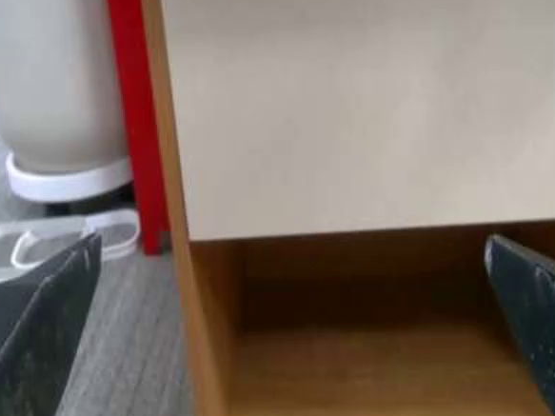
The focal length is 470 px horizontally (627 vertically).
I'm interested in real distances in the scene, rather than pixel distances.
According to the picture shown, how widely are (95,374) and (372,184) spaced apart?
51.0 centimetres

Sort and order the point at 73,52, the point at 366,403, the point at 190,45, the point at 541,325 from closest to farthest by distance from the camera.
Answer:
the point at 541,325 < the point at 190,45 < the point at 366,403 < the point at 73,52

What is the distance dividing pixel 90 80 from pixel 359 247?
1.898ft

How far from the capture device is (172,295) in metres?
0.794

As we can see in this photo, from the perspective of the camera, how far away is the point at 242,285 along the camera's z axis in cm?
64.9

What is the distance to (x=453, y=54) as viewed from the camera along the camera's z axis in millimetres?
286

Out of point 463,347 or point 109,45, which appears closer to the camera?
point 463,347

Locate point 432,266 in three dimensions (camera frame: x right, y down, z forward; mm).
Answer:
(219, 62, 674)

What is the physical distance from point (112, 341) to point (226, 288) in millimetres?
301

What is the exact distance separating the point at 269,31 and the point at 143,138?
598 mm

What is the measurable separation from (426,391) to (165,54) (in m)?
0.392

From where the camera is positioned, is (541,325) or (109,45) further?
(109,45)

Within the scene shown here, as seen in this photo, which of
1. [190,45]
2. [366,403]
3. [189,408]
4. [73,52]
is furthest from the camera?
[73,52]

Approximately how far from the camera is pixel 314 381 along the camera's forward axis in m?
0.529

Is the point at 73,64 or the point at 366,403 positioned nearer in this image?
the point at 366,403

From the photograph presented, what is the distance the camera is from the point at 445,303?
2.041 ft

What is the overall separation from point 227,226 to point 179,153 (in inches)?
2.05

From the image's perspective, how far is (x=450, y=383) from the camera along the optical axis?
1.697ft

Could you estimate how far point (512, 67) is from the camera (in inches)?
11.36

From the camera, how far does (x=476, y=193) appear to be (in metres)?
0.318

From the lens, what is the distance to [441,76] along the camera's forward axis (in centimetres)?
29.1

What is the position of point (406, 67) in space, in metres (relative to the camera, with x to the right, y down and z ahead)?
(0.077, -0.063, 0.289)

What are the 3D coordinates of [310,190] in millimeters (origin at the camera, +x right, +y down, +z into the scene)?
(22, -8, 319)
